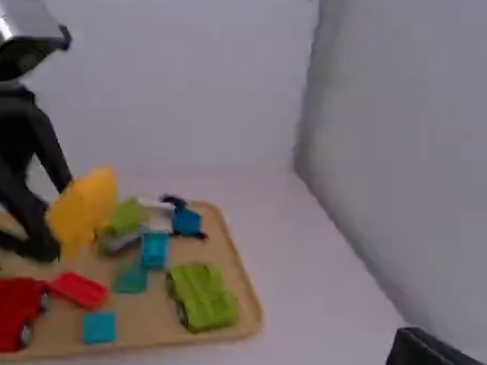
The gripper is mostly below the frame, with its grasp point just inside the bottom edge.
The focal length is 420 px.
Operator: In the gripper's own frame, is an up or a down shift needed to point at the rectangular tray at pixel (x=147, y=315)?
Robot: down
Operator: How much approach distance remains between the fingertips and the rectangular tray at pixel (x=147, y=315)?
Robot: 29.5 cm
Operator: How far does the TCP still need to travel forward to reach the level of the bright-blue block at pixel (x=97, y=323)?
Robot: 25.8 cm
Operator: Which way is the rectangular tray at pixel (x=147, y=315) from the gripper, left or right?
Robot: left
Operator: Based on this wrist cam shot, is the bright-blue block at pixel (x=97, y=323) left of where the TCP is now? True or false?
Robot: true
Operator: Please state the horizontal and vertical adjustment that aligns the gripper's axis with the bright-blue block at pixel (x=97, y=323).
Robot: left: 9.4 cm, then down: 22.7 cm
